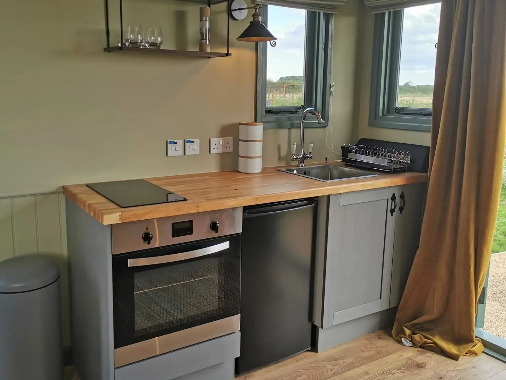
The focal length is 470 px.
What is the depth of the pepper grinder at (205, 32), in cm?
257.4
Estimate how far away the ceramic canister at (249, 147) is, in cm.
277.0
